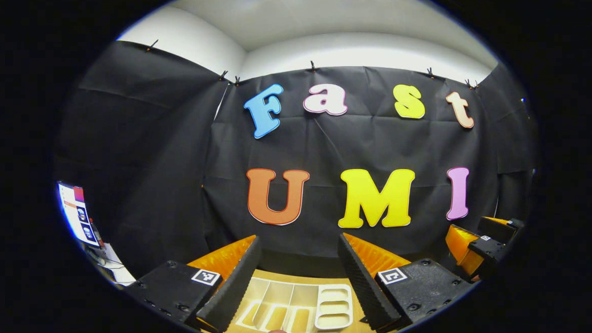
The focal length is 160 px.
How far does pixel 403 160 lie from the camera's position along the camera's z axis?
572mm

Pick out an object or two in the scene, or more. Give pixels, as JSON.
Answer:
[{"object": "table", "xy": [357, 331]}]

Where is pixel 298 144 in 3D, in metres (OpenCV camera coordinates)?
(0.011, -0.110, 0.685)

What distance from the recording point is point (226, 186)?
2.278 feet

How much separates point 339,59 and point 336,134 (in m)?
0.932

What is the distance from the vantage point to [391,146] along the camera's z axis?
0.595 metres

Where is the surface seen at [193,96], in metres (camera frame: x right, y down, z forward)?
(-0.545, -0.419, 0.641)

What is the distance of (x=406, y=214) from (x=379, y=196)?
16.5 centimetres

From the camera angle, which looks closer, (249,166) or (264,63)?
(249,166)

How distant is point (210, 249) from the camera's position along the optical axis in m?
0.666

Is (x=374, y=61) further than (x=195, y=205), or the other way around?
(x=374, y=61)

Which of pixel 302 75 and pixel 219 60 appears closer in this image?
pixel 302 75

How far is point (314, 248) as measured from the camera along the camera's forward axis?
58.9cm

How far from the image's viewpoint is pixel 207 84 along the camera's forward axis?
0.707 metres

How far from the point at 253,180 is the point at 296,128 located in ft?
1.064

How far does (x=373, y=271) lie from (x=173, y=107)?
2.933 ft

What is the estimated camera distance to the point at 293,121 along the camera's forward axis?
0.710 meters

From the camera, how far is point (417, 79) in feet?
1.967
